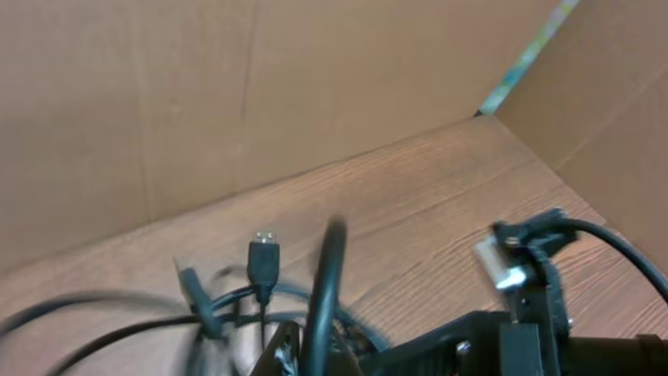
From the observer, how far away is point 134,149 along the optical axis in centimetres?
50.6

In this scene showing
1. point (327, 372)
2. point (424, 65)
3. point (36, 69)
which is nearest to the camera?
point (327, 372)

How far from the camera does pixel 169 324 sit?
53.3 centimetres

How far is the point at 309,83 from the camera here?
0.606 meters

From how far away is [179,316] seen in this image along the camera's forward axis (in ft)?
1.802

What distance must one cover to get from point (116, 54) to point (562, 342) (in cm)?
44.6

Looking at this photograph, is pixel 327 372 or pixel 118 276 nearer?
pixel 327 372

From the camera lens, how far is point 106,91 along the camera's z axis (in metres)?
0.426

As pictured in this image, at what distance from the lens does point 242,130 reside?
595mm

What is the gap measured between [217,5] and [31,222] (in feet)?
1.193

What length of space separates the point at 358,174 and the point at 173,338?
1.502ft

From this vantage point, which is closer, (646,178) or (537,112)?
(646,178)

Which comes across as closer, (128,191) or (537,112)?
(128,191)

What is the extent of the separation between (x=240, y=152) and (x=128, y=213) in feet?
0.632

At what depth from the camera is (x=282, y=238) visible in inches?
26.69

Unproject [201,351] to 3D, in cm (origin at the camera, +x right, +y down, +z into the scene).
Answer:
(-18.1, 22.4, 53.0)

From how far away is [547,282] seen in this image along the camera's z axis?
0.212 m

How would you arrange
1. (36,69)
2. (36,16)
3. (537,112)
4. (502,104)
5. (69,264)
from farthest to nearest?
(502,104) → (537,112) → (69,264) → (36,69) → (36,16)

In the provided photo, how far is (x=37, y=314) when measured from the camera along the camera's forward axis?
19.75 inches

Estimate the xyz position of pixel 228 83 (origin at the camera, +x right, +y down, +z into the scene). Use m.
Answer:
(-0.137, -0.136, 0.517)

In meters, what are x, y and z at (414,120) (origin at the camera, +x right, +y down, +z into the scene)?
(0.175, -0.148, 0.890)

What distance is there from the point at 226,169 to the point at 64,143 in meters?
0.242

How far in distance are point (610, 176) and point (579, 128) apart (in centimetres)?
12.4
